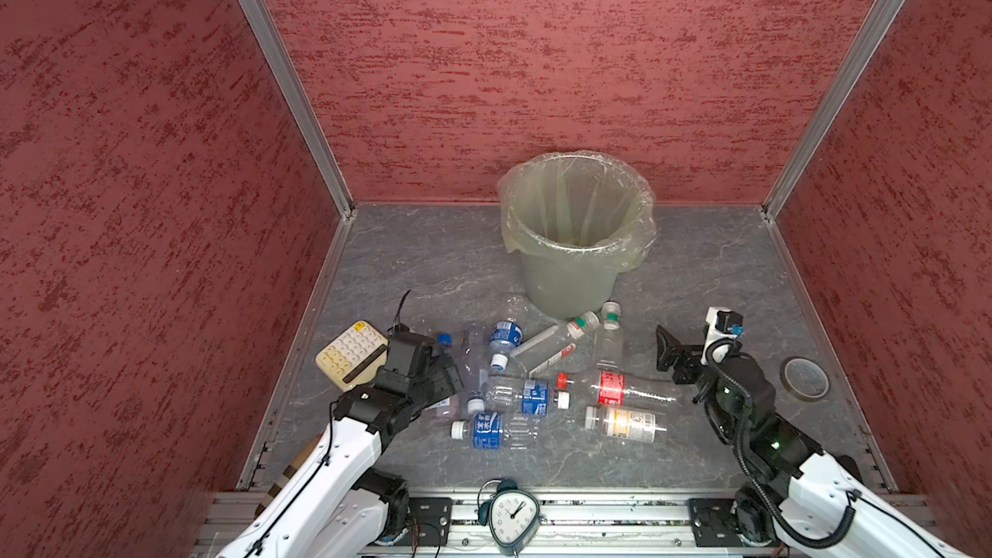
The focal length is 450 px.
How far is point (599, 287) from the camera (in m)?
0.947
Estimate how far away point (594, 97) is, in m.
1.005
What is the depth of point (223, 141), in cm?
79.9
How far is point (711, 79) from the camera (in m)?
0.969
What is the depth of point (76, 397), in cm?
54.6
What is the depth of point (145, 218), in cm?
63.9
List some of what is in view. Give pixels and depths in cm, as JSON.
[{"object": "clear crushed plastic bottle", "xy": [475, 342], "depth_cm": 94.5}, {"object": "clear green bin liner", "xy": [601, 205], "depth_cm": 97.3}, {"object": "green heart alarm clock", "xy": [511, 513], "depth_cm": 73.1}, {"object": "tape roll", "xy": [803, 375], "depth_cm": 93.6}]
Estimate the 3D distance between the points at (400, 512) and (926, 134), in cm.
107.7
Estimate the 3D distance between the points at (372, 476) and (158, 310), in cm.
40.3
